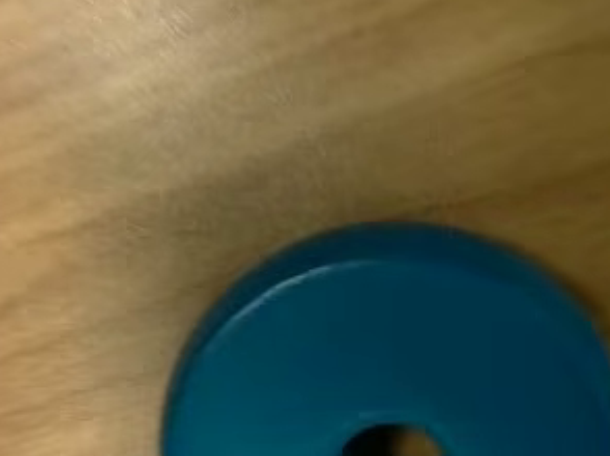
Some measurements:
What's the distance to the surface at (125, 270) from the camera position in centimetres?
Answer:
13.1
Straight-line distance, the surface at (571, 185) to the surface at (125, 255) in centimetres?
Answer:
6.9
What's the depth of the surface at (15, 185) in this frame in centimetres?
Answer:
13.2
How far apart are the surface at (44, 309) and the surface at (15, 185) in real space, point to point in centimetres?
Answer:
2.0
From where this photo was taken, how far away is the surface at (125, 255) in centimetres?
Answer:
13.0
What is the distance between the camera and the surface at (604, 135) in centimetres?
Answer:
11.6
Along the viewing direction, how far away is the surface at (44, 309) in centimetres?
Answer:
13.4
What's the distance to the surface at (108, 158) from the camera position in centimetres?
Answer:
12.9
